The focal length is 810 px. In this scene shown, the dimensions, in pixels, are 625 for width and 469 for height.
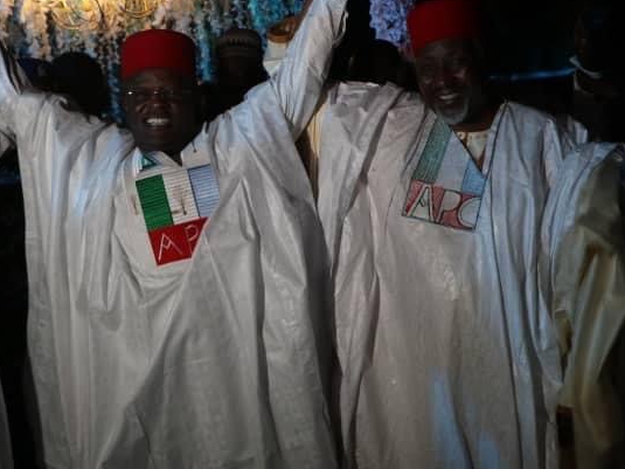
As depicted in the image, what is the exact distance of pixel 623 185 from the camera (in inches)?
108

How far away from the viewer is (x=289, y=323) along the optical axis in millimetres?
2898

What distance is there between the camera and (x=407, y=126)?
3022mm

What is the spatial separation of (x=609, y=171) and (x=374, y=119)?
2.69ft

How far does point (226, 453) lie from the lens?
291 centimetres

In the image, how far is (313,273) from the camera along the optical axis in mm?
2977

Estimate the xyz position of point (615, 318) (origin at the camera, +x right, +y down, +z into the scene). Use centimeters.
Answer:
(89, 25, 251)

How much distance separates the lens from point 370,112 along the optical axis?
119 inches

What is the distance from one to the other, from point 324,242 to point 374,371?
1.65ft

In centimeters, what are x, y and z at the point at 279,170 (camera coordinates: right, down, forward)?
(-12, -24, 295)

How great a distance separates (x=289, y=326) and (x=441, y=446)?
0.66m

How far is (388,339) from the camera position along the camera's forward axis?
9.78 ft

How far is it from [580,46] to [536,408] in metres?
1.20

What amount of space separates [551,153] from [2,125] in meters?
2.08

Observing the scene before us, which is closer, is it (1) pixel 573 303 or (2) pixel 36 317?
(1) pixel 573 303

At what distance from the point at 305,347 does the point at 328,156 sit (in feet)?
2.36

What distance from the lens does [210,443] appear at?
2913mm

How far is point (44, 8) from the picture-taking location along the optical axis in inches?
251

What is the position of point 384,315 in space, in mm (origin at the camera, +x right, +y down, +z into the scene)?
(259, 292, 2987)
